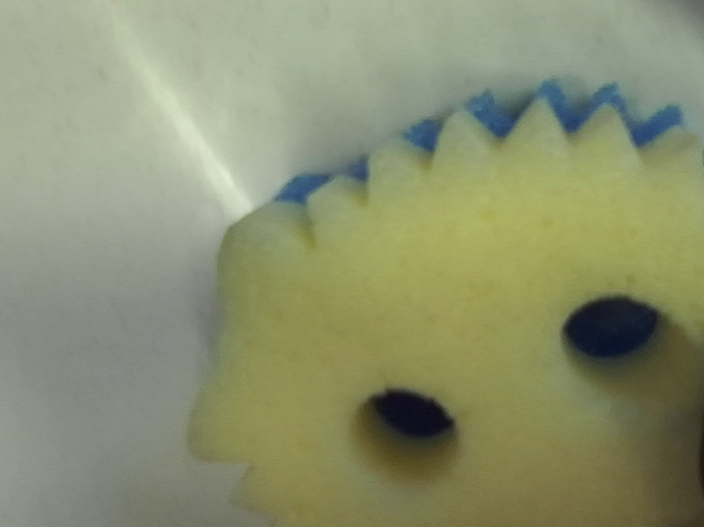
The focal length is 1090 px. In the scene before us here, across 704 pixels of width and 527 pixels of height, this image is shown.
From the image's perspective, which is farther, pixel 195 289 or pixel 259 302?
pixel 195 289

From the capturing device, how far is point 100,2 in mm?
190

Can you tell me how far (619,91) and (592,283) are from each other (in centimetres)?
5.0

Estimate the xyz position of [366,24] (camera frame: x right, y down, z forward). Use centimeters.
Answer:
(0.3, -3.9, 18.8)

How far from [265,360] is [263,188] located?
0.162 feet

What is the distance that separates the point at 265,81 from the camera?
7.57 inches

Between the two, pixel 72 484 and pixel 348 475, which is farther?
pixel 72 484

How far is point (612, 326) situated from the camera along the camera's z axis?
0.524 feet

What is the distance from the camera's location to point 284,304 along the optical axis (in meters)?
0.154

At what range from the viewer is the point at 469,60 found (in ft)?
0.617

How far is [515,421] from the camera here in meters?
0.158

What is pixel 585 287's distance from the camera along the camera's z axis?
0.149 m

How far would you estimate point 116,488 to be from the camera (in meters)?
0.223

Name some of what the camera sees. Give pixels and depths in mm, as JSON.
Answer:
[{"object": "yellow smiley-face sponge", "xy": [470, 394], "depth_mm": 157}]

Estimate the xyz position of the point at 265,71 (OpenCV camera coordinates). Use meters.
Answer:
(-0.015, -0.032, 0.192)

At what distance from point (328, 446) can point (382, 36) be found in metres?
0.071

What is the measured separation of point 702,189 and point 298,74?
76 mm
